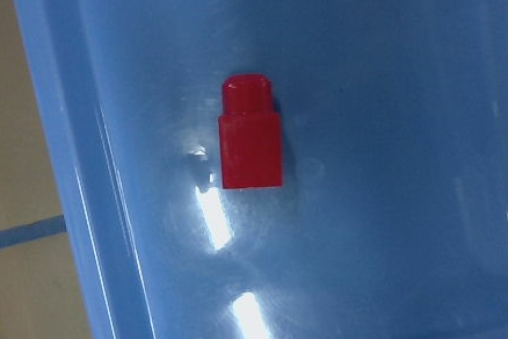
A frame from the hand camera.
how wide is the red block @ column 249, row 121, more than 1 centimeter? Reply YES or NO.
YES.

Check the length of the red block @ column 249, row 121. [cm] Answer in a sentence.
At its longest, the red block @ column 249, row 121 measures roughly 5.8 centimeters.

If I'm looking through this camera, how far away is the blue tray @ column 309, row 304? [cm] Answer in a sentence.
Judging by eye, the blue tray @ column 309, row 304 is 31.2 centimeters from the camera.

